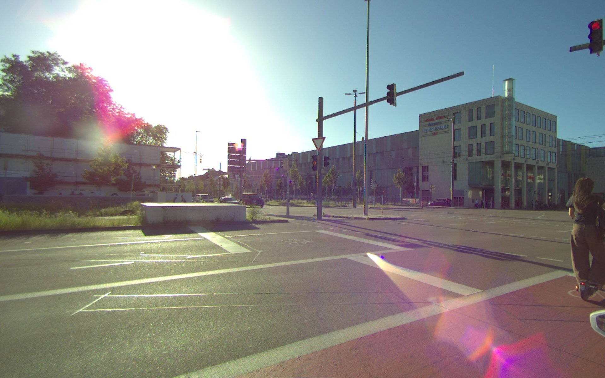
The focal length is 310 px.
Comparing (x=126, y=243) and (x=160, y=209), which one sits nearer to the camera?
(x=126, y=243)

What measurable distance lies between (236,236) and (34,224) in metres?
6.55

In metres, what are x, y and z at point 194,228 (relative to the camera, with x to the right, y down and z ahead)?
(-3.88, 1.26, 10.92)

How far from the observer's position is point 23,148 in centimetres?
3752

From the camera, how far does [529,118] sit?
221 ft

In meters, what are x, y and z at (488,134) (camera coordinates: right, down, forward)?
(36.33, -10.81, 61.20)

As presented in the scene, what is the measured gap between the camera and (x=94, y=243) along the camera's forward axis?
7721mm

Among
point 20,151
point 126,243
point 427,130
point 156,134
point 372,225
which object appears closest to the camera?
point 126,243

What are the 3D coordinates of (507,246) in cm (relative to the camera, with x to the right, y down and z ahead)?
(561, 148, 859)

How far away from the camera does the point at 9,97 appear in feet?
157

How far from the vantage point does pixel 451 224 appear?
14.3 meters

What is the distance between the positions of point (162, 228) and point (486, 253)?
9922mm

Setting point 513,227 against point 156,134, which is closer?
point 513,227

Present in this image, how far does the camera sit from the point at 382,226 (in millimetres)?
12864

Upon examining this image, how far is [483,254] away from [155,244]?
26.3 ft

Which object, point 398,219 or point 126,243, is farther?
point 398,219

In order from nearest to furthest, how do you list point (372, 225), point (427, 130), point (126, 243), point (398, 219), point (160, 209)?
1. point (126, 243)
2. point (160, 209)
3. point (372, 225)
4. point (398, 219)
5. point (427, 130)

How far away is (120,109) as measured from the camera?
167 feet

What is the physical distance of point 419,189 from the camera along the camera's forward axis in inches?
2893

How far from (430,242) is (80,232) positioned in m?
10.5

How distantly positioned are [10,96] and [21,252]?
59.2m

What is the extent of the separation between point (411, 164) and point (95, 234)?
74.2m

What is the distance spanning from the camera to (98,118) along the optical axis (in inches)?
2075
